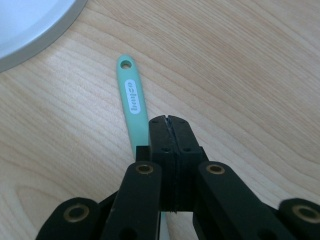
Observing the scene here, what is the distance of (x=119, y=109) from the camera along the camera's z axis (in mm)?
145

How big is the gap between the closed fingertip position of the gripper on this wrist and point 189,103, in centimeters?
4.6

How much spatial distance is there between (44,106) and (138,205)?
11.5 cm

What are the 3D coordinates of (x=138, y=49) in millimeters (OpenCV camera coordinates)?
(-16, -52, 159)

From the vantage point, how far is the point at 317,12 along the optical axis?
7.28 inches

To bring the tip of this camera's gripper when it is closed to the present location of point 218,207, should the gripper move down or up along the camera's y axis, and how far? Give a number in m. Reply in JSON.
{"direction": "down", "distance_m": 0.016}

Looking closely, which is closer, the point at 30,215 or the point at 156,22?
the point at 30,215

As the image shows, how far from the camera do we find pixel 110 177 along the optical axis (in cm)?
13.2

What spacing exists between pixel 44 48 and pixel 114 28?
53 millimetres

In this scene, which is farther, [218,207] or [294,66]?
[294,66]

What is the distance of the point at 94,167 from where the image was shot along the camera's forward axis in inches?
5.23

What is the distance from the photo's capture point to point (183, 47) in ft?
0.54

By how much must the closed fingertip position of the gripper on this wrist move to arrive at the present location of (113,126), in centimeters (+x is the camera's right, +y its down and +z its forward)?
(-3.3, -0.2, 2.9)

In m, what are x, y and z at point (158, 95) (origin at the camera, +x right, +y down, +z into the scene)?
(-0.001, -0.017, 0.150)

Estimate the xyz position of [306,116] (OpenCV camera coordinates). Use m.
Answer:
(0.102, -0.002, 0.156)

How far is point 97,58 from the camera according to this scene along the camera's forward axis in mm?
154

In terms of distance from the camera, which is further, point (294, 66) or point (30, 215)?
point (294, 66)

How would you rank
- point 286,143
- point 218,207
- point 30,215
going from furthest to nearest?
point 286,143 → point 30,215 → point 218,207

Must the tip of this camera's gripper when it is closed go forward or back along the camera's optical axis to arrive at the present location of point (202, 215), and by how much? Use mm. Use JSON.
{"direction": "back", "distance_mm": 42}

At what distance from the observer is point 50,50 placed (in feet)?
0.50

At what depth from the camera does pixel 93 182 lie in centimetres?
13.0

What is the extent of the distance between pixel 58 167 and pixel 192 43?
0.13 m

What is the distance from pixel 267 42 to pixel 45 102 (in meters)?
0.17

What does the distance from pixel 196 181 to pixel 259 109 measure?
103 millimetres

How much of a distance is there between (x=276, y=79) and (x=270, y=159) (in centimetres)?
6.0

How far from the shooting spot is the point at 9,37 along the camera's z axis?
0.14 meters

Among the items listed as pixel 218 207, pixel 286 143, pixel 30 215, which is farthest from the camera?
pixel 286 143
